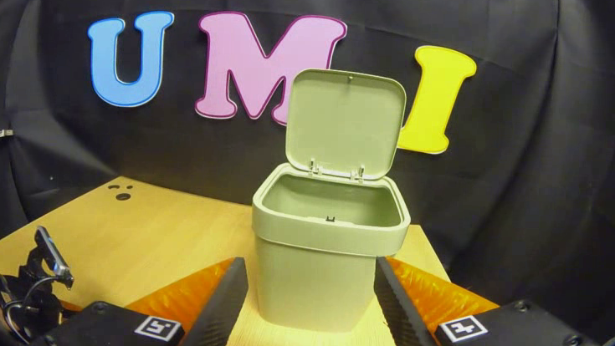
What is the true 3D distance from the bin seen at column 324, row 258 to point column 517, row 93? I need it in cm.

66.0 centimeters.

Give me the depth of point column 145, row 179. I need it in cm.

82.9 centimeters.

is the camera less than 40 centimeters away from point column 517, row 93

No.

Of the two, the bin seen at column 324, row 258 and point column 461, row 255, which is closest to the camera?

The bin seen at column 324, row 258.

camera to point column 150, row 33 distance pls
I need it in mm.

512 millimeters.

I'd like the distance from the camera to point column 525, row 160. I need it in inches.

22.5 inches.

